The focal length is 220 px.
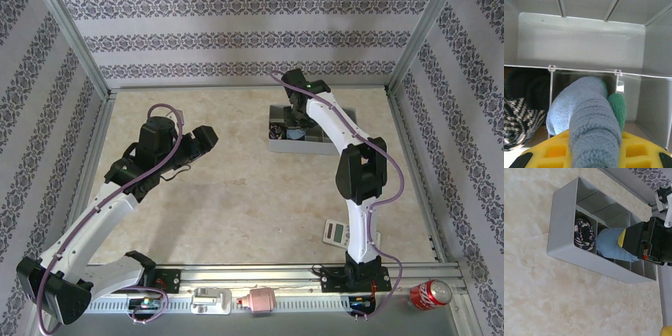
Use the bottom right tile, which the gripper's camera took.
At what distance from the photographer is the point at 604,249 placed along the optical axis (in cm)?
43.9

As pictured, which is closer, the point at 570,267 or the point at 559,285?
the point at 559,285

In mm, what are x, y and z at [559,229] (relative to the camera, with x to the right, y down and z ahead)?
(-56, -44, 428)

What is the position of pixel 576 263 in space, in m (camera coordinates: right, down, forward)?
(-0.026, 0.024, 0.479)

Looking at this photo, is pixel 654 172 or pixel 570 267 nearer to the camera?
pixel 570 267

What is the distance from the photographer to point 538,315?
39.3 centimetres

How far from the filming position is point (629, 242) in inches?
14.60

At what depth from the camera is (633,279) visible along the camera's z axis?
57.3 cm

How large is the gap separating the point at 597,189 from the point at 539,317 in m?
0.29

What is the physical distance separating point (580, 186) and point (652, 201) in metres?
0.52

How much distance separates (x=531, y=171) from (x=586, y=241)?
0.20 m

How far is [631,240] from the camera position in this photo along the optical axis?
0.36m

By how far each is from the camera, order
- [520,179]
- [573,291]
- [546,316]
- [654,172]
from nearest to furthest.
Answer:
[546,316] → [520,179] → [573,291] → [654,172]

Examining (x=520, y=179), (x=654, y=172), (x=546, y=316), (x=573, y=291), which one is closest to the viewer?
(x=546, y=316)

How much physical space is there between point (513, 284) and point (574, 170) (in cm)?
34.6

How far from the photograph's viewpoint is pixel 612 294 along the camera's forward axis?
571 millimetres

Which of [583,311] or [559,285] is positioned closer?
[559,285]

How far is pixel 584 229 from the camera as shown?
0.41 m

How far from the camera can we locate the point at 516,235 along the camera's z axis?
1.301 feet

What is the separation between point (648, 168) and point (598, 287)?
44.2 centimetres

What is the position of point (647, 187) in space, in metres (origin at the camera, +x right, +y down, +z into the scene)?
(0.219, -0.237, 0.820)

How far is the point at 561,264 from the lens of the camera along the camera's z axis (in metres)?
0.46

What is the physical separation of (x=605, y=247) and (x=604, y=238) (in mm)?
17
